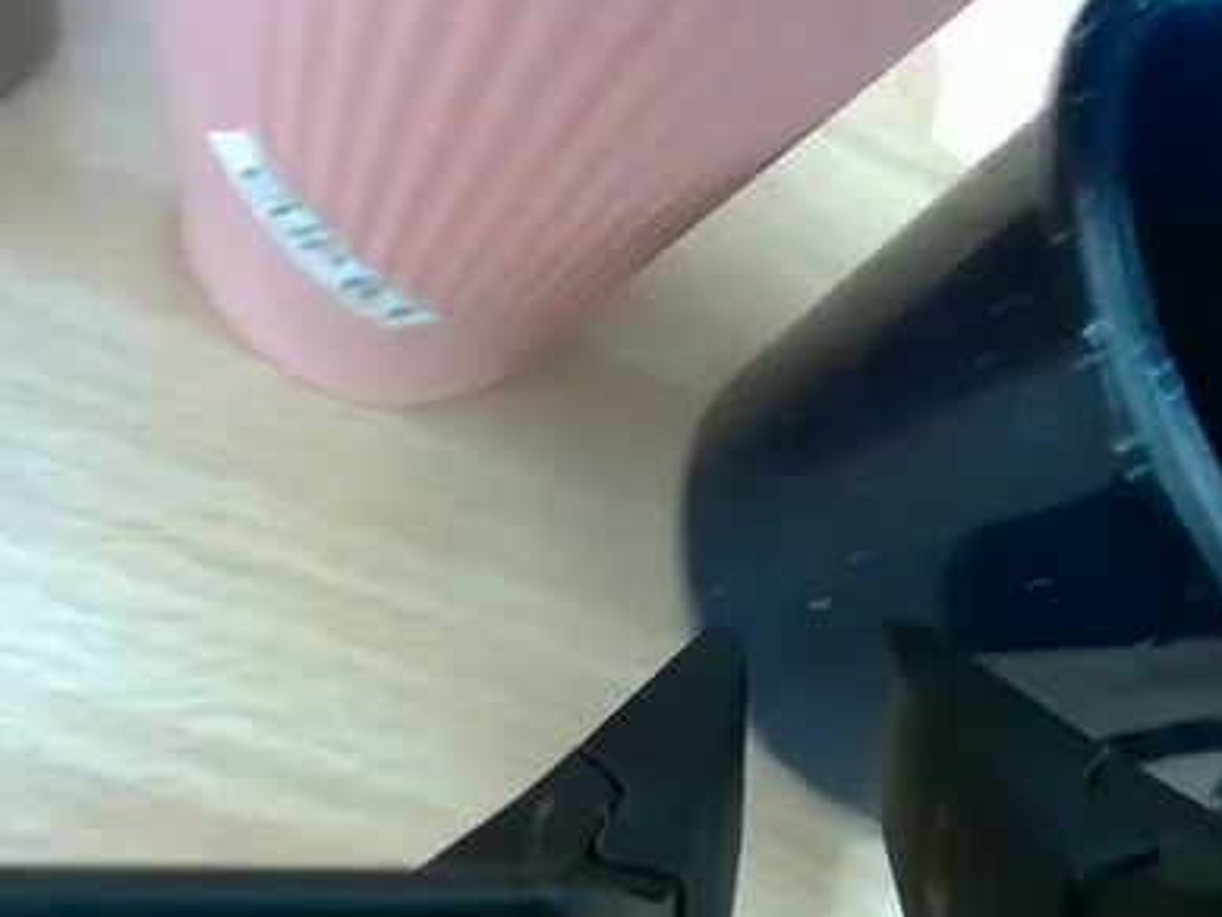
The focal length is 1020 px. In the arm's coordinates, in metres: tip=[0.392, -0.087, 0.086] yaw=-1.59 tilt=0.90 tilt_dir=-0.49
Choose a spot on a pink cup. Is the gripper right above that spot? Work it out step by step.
Pink cup: pixel (477, 96)
Going straight down, the gripper lands at: (634, 746)
Gap right in the image ≈ -0.050 m
Gap up in the image ≈ 0.033 m
Image right, in the arm's axes = (cos(yaw), sin(yaw)) = (cos(-1.59), sin(-1.59)) = (-0.019, -1.000)
Image up, in the arm's axes = (-sin(yaw), cos(yaw)) = (1.000, -0.019)
Move = gap right × image right + gap up × image up = -0.050 × (-0.019, -1.000) + 0.033 × (1.000, -0.019) = (0.034, 0.049) m
Goal = tip + move = (0.392, -0.087) + (0.034, 0.049) = (0.426, -0.038) m
Distance to move = √(0.034² + 0.049²) = 0.060 m
Lined up (within 0.02 m)? 0.060 ≥ 0.02, so no
